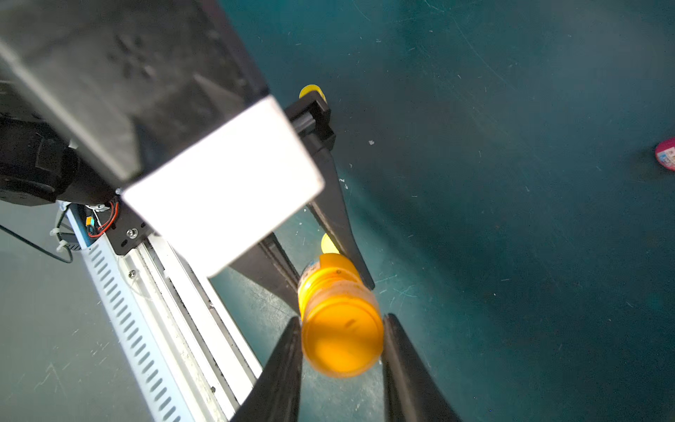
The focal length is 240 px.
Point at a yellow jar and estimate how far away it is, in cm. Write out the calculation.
Position in the image: (343, 330)
Endpoints: (301, 318), (379, 311)
Span in the image = √((379 − 301)² + (318 − 311)²) = 78 px
Actual span ≈ 2.9 cm
Depth = focal length × actual span / span in the image = 240 × 2.9 / 78 = 8.9 cm
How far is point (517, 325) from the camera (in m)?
0.24
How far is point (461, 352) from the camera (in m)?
0.24
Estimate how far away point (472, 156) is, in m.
0.28
